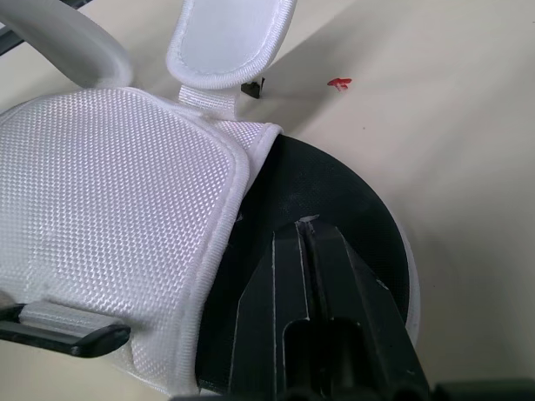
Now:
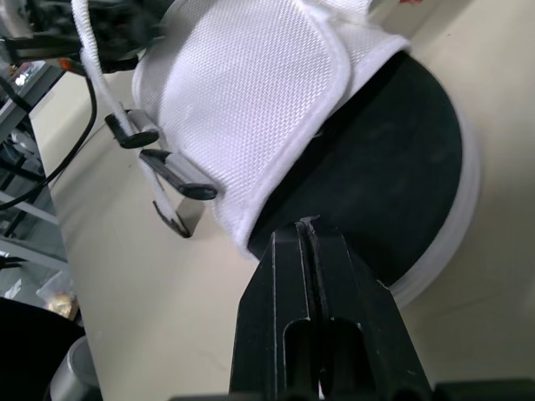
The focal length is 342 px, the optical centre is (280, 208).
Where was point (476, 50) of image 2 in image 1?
[371, 159]
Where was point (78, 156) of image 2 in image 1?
out of view
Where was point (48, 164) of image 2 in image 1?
out of view
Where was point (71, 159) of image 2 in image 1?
out of view
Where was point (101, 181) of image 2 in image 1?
out of view
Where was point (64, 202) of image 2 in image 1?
out of view
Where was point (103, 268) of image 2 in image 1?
out of view
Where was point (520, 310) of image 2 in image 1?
out of view
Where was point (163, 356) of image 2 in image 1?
out of view
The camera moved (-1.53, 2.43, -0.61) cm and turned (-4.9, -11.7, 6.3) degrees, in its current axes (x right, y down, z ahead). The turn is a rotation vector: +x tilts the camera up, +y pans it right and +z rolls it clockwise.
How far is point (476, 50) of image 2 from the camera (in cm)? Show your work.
Match in image 1: (371, 159)
Lens distortion: small
With the camera's turn undone = (371, 159) rotated by (4.9, 11.7, -6.3) degrees = (445, 109)
Parallax in y = 109 - 50 = 59 px
Pixels from centre = 109 - 208 = -99 px
Depth = (focal length * move down - pixels from centre * move ahead) / parallax = (342 * 2.43 - (-99) * (-0.61)) / 59 = (831.06 - 60.39) / 59 = 770.67 / 59 = 13.1 cm
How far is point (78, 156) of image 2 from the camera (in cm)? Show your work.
Match in image 1: out of view, so can't triangulate
Depth: about 28.7 cm
